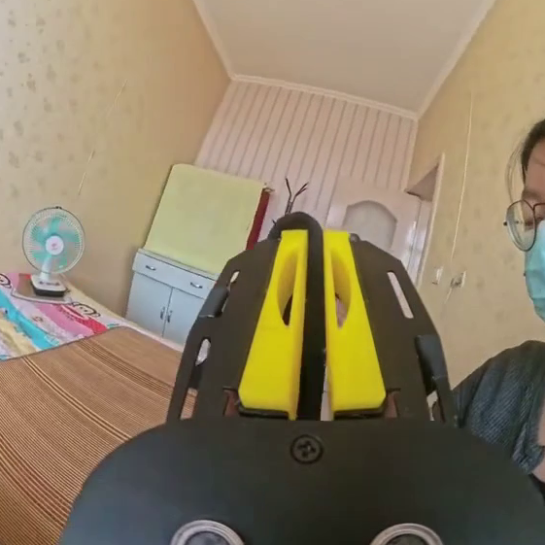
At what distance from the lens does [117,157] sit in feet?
6.03

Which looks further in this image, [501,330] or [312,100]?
[312,100]

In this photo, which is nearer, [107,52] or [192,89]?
[107,52]

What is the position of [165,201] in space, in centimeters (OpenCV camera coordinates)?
(-102.6, -63.9, 245.9)

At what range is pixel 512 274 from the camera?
76.2cm

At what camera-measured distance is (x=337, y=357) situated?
0.235 feet

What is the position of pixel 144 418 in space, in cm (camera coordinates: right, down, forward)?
(-44.7, 49.9, 82.9)

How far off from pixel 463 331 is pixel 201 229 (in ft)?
6.97

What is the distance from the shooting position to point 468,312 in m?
1.01

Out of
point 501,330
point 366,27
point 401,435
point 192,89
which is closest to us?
point 401,435

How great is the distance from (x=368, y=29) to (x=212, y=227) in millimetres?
2163

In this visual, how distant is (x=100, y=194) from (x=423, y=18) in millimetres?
2776

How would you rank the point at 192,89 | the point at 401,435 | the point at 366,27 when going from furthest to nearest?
1. the point at 192,89
2. the point at 366,27
3. the point at 401,435

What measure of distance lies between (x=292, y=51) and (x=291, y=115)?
0.69 metres

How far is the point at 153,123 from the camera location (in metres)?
2.04

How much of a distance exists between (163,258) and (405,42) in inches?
109.67

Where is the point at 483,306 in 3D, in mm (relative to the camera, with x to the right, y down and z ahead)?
(849, 167, 906)

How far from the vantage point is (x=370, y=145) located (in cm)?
252.0

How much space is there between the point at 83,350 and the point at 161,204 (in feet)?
5.73

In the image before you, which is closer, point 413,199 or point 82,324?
point 82,324

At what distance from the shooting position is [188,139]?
100.48 inches

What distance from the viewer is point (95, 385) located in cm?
87.3

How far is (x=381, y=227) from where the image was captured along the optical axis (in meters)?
2.52
